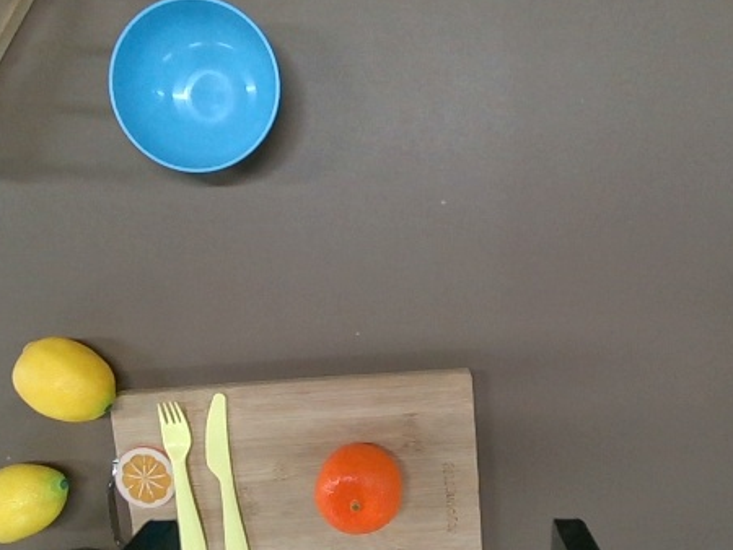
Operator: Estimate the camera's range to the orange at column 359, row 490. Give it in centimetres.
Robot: Roughly 51.3 centimetres
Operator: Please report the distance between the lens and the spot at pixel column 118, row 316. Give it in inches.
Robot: Roughly 23.2 inches
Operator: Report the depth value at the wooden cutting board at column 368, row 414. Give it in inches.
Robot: Roughly 22.3 inches
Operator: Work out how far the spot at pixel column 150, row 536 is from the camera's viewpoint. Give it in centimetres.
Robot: Roughly 14.0 centimetres
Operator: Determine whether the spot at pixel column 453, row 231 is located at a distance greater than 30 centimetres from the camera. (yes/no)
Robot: Yes
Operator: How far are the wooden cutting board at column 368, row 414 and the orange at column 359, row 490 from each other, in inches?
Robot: Roughly 2.9 inches
